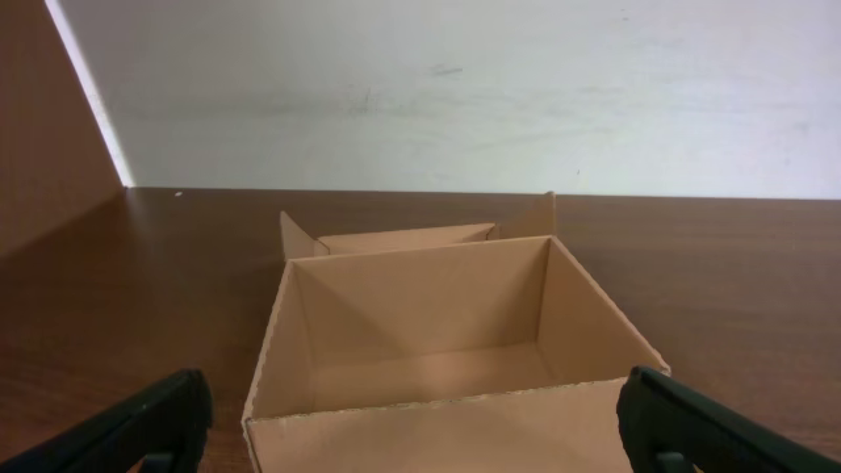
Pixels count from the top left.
estimated depth of the box at 451,354 (cm) = 34.6
the box at 451,354 lateral offset from jaws (cm) = 2.4 right
